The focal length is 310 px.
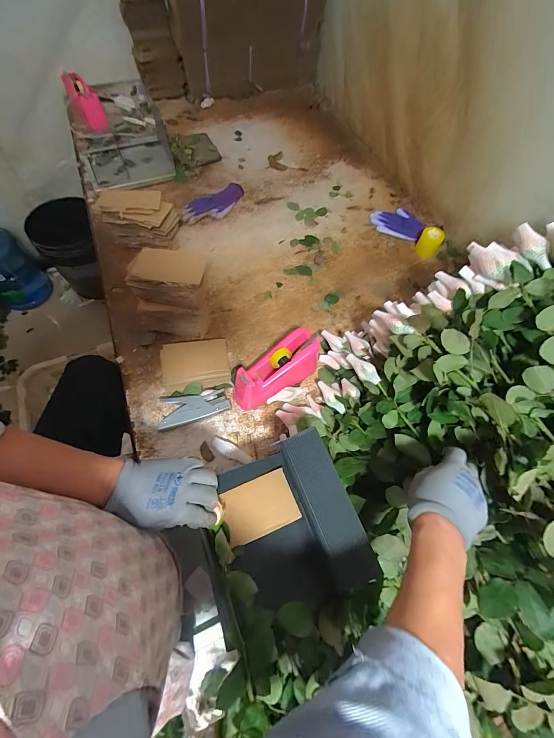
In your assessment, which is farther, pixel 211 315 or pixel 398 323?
pixel 211 315

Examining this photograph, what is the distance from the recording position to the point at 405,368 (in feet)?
1.799

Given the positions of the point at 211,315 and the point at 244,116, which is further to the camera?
the point at 244,116

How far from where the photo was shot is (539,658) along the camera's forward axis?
15.81 inches

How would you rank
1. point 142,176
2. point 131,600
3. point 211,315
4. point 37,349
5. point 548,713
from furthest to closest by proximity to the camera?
point 37,349, point 142,176, point 211,315, point 548,713, point 131,600

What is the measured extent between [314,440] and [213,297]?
0.486 metres

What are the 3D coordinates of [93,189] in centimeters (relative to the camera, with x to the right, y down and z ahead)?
(-53.7, -52.6, 91.0)

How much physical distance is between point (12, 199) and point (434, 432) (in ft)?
6.026

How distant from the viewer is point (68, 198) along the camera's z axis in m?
1.391

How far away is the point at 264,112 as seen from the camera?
106.3 centimetres

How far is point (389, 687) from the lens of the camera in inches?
9.31

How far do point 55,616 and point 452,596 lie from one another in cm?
32.5

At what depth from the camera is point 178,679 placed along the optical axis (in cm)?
43.1

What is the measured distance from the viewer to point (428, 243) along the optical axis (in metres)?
0.902

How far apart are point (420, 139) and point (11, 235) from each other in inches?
68.70

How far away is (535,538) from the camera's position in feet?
1.398

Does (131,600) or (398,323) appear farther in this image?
(398,323)

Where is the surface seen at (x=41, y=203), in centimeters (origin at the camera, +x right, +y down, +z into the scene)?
(-103.5, -72.7, 137.1)

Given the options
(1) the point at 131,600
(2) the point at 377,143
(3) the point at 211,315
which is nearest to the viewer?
(1) the point at 131,600

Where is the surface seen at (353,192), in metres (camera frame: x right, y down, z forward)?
(0.250, -0.578, 1.018)

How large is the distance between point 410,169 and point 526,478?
42.22 inches

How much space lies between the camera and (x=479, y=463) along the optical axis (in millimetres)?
481

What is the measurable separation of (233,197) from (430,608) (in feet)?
3.396
